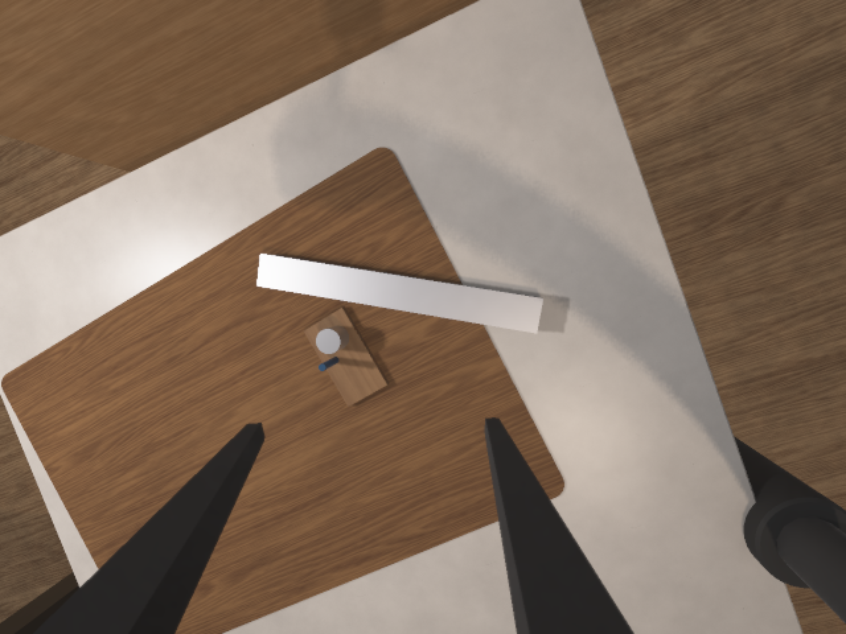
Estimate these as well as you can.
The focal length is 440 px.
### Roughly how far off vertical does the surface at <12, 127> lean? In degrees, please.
0

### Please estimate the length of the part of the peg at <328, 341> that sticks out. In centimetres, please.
3

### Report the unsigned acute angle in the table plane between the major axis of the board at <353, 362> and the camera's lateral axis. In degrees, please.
59

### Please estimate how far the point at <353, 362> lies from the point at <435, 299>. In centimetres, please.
11

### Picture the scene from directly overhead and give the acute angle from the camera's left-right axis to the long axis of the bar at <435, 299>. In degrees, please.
9

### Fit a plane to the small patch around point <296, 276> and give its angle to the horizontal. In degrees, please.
0

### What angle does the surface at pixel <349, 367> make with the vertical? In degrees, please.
90

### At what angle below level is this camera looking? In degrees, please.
80

